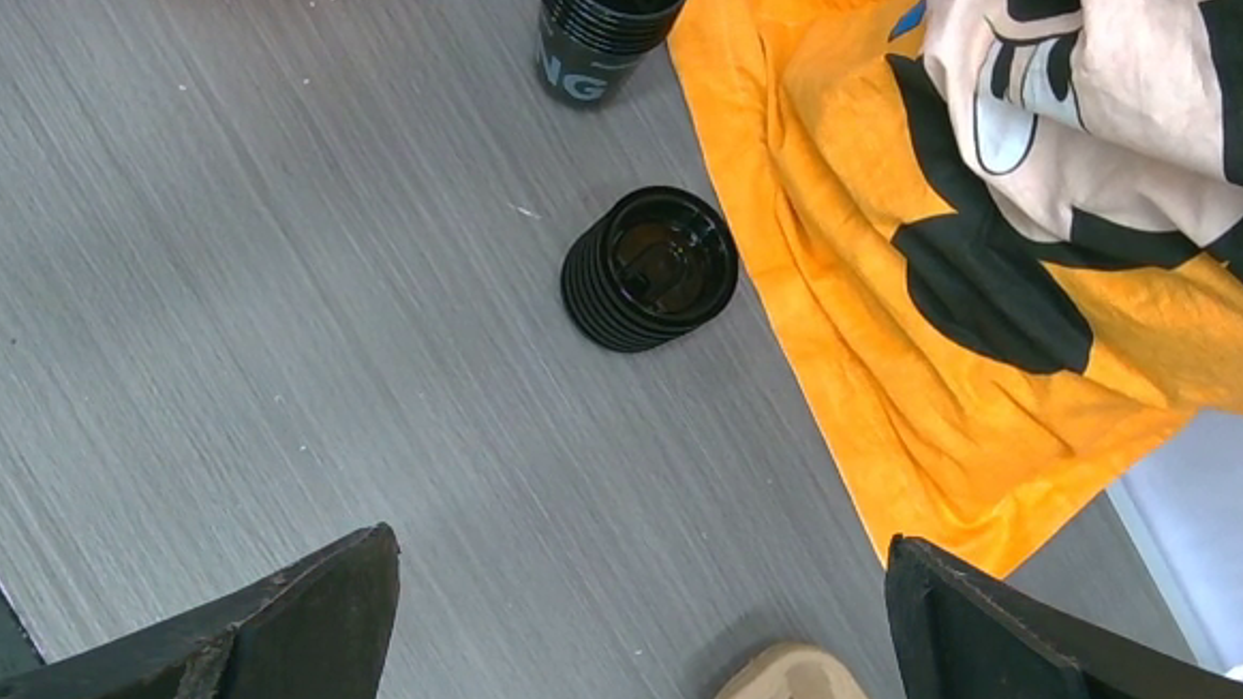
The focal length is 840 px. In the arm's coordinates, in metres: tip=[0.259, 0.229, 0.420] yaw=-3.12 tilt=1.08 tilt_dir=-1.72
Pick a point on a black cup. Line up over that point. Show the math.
Black cup: at (587, 16)
Going straight down, the gripper lands at: (447, 583)
Offset right in the image ≈ 0.052 m
Offset up in the image ≈ 0.325 m
Image right, in the arm's axes = (cos(yaw), sin(yaw)) = (cos(-3.12), sin(-3.12)) = (-1.000, -0.022)
Image up, in the arm's axes = (-sin(yaw), cos(yaw)) = (0.022, -1.000)
Move = offset right × image right + offset up × image up = 0.052 × (-1.000, -0.022) + 0.325 × (0.022, -1.000) = (-0.045, -0.326) m
Goal = tip + move = (0.259, 0.229) + (-0.045, -0.326) = (0.214, -0.097) m
Distance to move = √((-0.045)² + (-0.326)²) = 0.329 m
Lined up before moving (within 0.02 m)? 0.329 ≥ 0.02, so no
